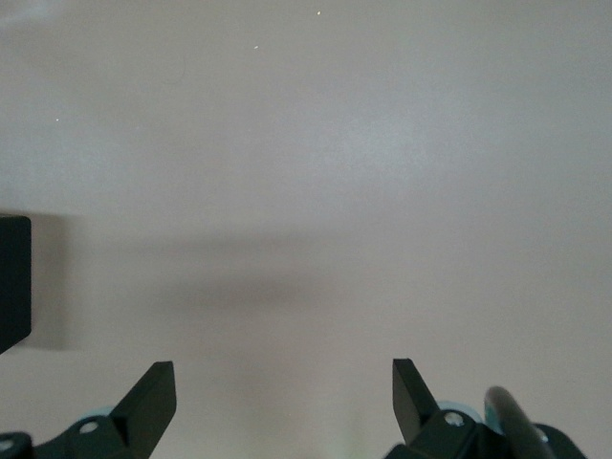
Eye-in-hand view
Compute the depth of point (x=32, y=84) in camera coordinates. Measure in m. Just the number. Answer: 0.618
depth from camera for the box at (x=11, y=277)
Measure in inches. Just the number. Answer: 23.7
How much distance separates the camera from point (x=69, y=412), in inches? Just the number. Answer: 27.2
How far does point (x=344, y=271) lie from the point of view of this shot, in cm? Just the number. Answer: 63.7
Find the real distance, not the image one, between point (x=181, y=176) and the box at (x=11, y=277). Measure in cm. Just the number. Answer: 32.0
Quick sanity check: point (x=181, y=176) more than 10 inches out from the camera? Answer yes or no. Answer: yes
